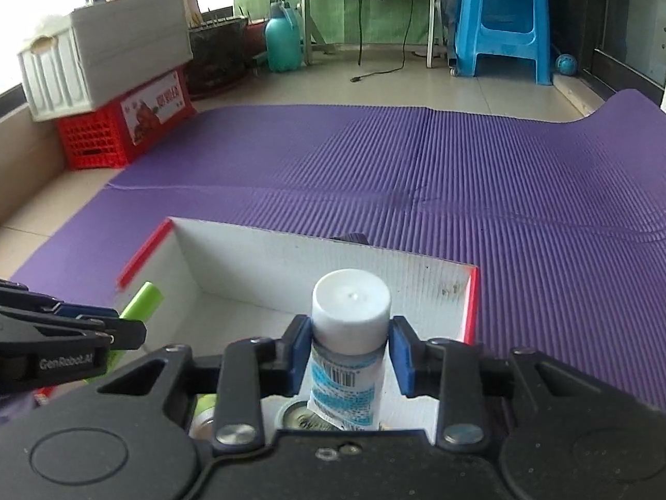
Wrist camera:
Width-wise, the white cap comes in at 26 mm.
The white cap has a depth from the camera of 126 mm.
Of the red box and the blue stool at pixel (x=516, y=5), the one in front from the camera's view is the red box.
